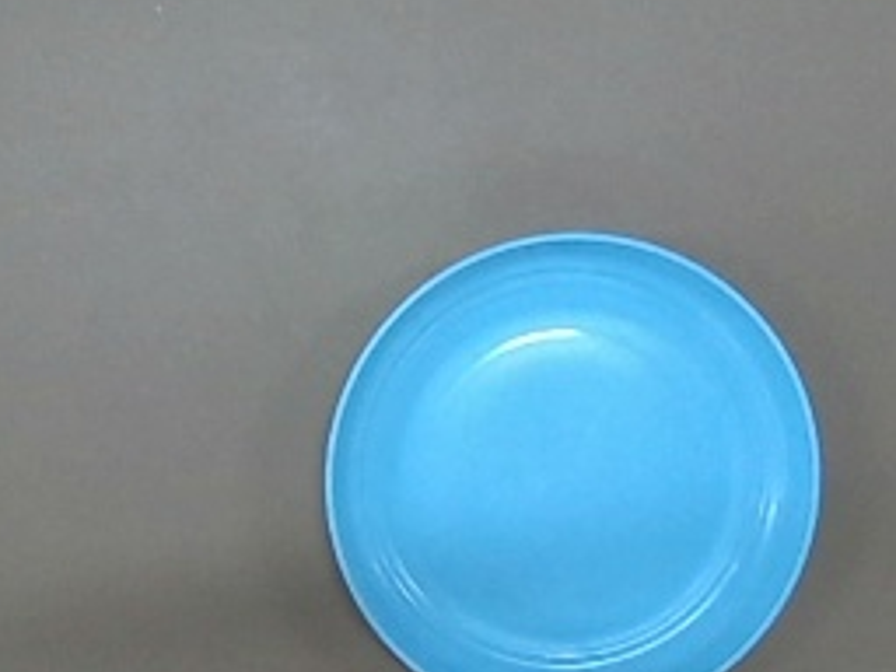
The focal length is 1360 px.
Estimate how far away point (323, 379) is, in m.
0.561
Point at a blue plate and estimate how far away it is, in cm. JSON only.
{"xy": [572, 449], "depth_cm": 55.7}
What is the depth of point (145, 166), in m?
0.556
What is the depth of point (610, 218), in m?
0.560
